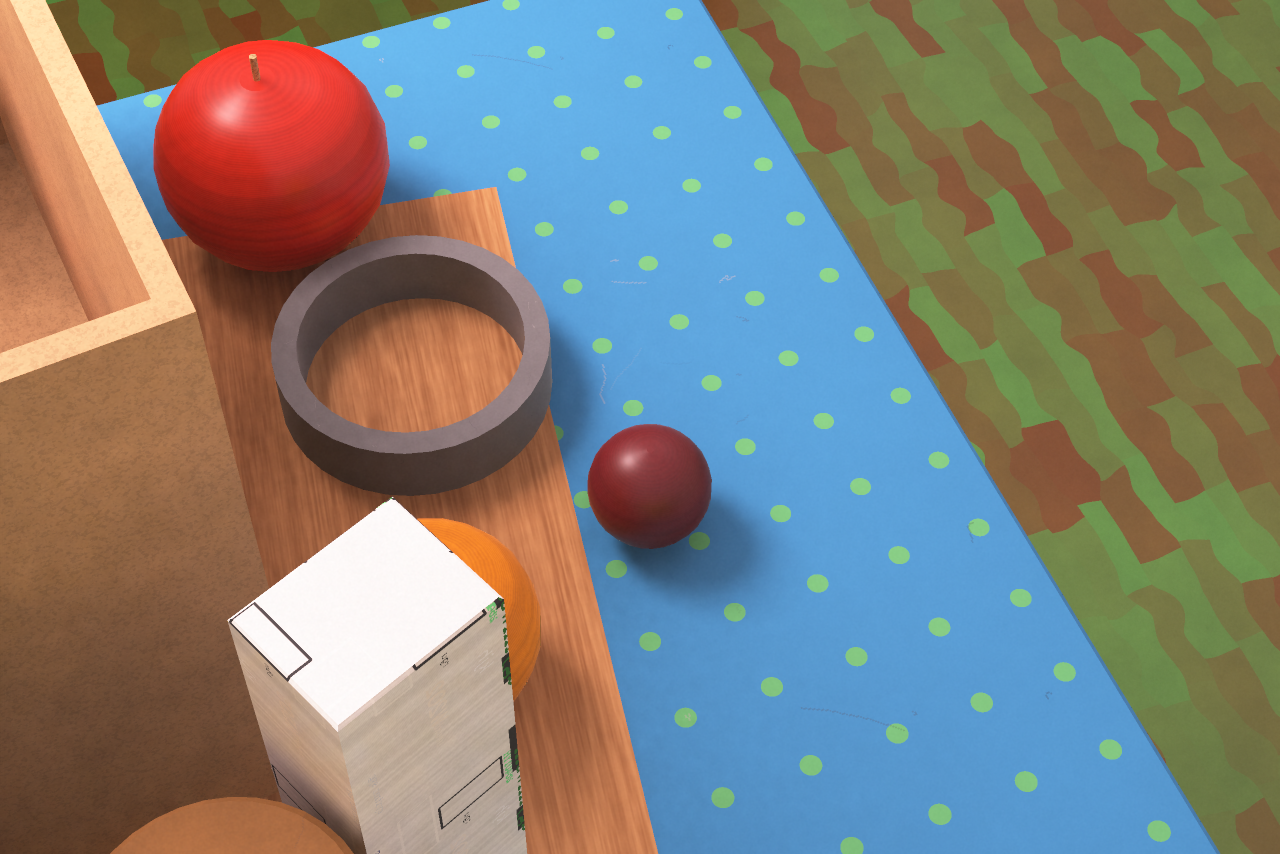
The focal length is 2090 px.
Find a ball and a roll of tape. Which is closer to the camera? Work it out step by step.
Ball: pixel (649, 486), depth ~ 64.9 cm
Roll of tape: pixel (398, 280), depth ~ 73.1 cm
Compare the depths: 64.9 < 73.1
Closer: ball
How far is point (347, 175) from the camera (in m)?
0.704
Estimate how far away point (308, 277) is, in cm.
71.4
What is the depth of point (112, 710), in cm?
55.3
